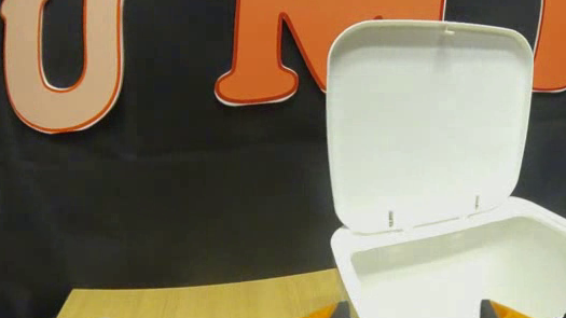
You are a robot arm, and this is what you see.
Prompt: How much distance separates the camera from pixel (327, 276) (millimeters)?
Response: 742 millimeters

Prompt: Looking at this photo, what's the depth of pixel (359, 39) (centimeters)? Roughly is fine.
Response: 25 centimeters

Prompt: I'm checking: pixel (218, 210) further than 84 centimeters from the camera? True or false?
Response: false

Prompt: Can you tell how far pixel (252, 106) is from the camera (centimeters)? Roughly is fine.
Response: 55 centimeters

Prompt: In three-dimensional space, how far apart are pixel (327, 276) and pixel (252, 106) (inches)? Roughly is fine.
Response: 18 inches

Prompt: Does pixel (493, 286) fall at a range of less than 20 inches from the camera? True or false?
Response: true

